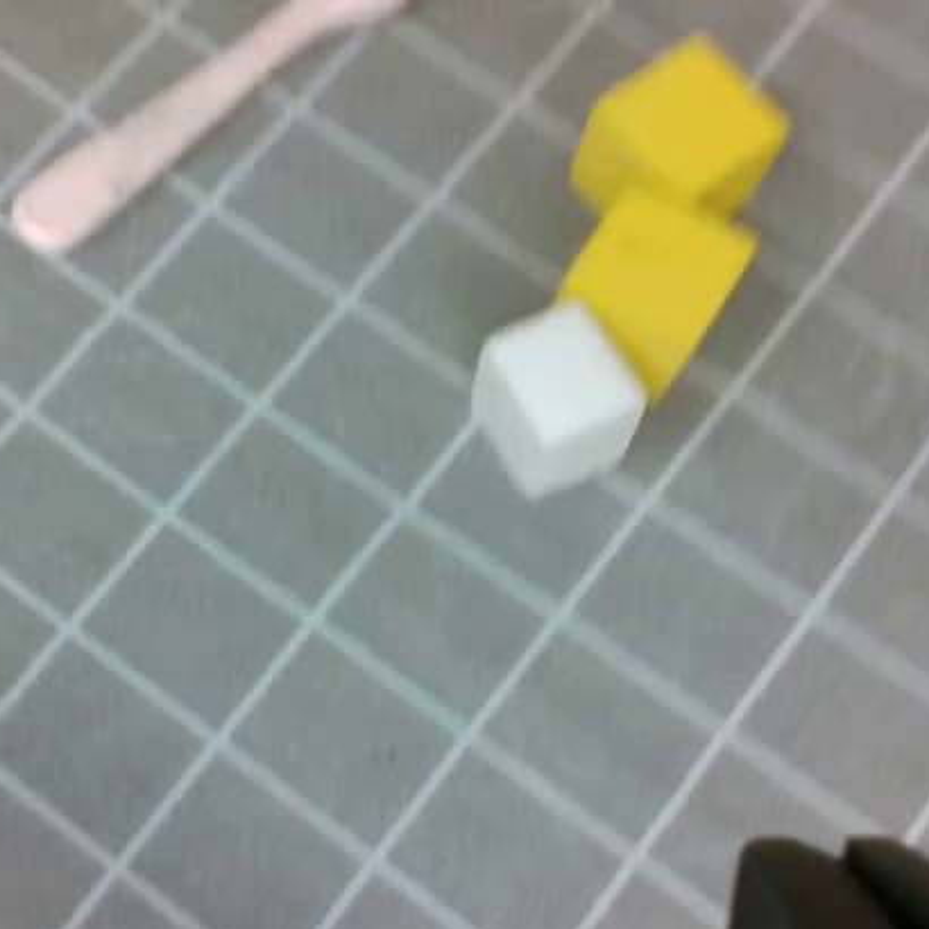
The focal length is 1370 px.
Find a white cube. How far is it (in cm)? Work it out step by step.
Position in the image: (558, 402)
Endpoints: (490, 438), (622, 359)
Span in pixels = √((622 - 490)² + (438 - 359)²) = 154 px
True span ≈ 4.1 cm
Distance from the camera = focal length · true span / span in pixels = 1370 · 4.1 / 154 = 36.5 cm
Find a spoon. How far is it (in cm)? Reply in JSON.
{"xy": [91, 182], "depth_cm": 38.3}
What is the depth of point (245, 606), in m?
0.358
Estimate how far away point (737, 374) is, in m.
0.383
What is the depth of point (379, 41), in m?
0.402
